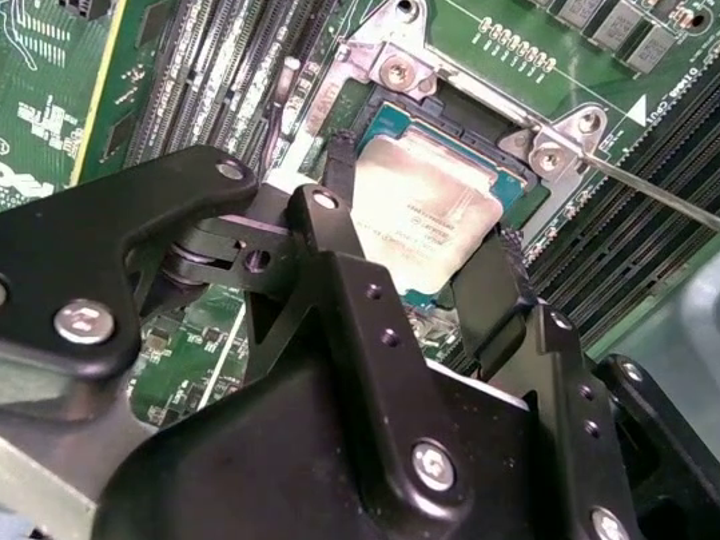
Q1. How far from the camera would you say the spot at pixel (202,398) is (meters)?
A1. 0.212 m

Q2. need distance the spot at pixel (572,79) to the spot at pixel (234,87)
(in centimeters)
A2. 8.6 cm

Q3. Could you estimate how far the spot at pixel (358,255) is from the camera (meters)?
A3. 0.098 m

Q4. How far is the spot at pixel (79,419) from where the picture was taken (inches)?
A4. 2.5 in

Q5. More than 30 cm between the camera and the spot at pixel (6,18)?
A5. No

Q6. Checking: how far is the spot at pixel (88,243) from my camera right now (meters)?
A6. 0.073 m

